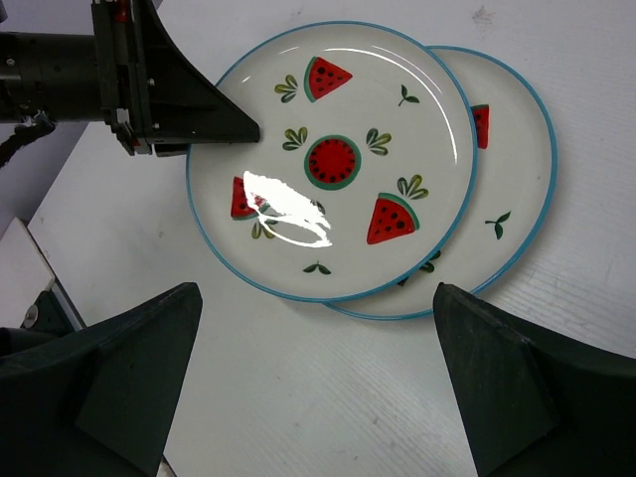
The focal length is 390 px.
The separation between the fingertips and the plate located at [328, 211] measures 13.1 cm.
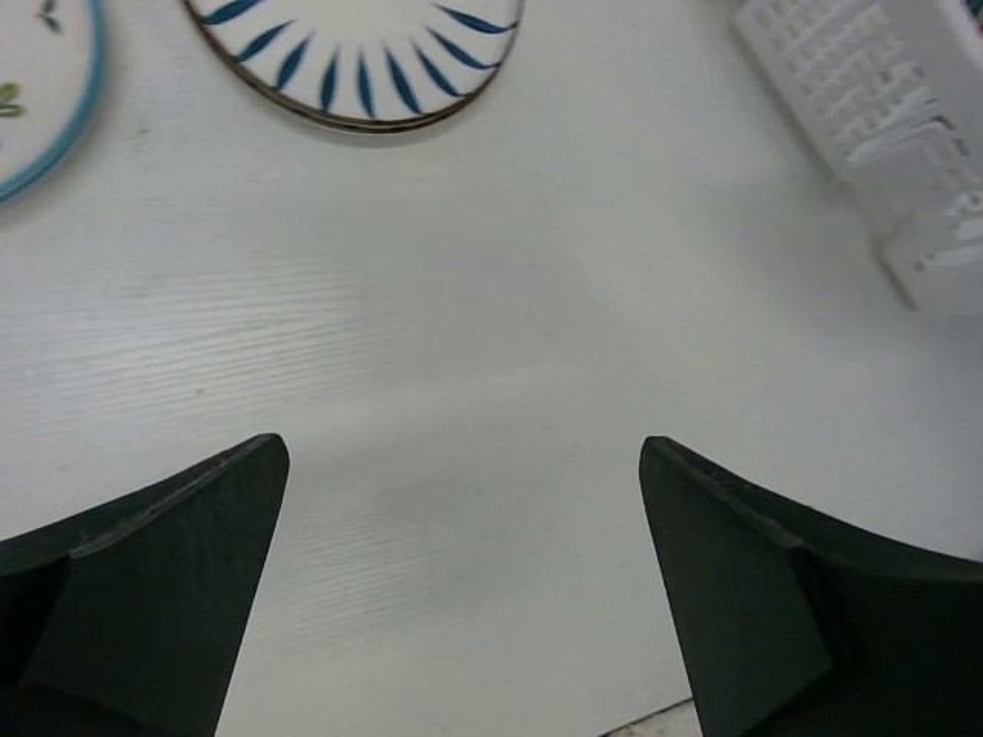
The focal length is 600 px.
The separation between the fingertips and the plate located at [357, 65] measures 28.5 cm.
